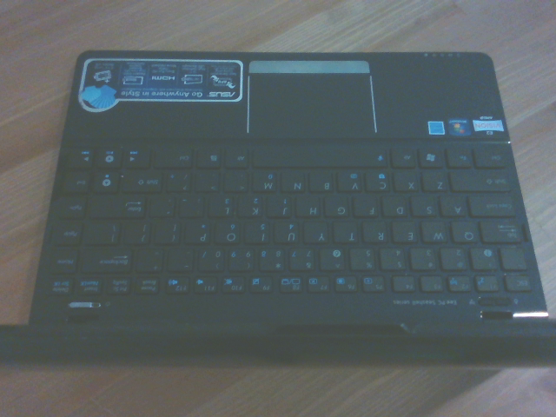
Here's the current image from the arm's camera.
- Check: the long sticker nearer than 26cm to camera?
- No.
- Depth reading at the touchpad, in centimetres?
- Around 36.7cm.
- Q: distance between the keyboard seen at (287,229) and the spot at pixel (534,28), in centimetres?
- Around 25.5cm.
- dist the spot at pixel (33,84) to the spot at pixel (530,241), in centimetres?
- Around 35.0cm.
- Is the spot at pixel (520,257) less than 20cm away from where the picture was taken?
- No.
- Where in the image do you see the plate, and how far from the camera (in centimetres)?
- I'd need a view that shows the plate, and this one doesn't.
